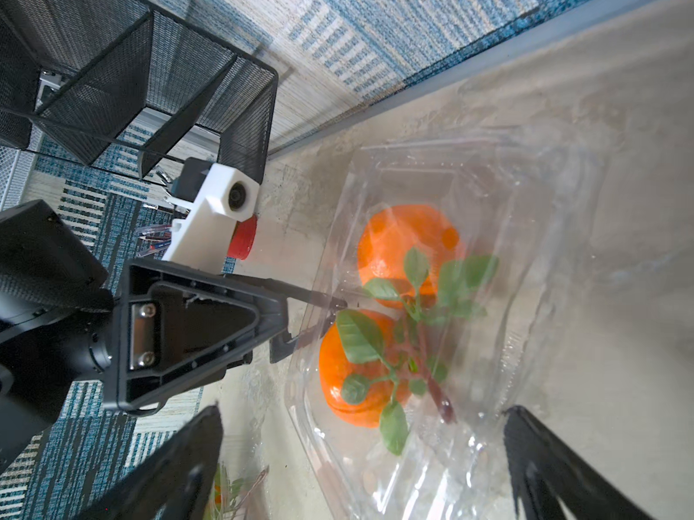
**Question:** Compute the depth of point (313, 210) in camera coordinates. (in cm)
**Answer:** Roughly 38 centimetres from the viewpoint.

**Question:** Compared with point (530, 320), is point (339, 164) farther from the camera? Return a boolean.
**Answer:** true

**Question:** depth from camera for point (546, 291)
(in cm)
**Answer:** Estimated at 14 centimetres.

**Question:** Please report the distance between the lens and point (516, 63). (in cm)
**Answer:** Roughly 18 centimetres from the viewpoint.

